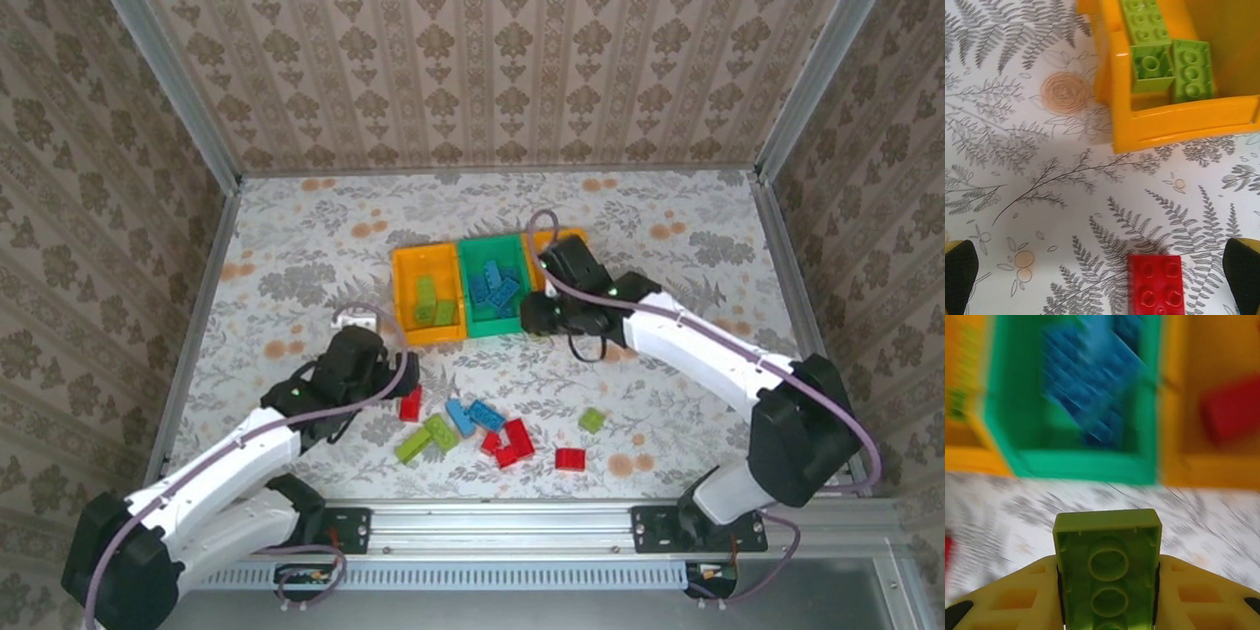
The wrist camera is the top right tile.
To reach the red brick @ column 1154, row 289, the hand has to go right.
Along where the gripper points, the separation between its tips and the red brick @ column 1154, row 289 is 3.6 centimeters.
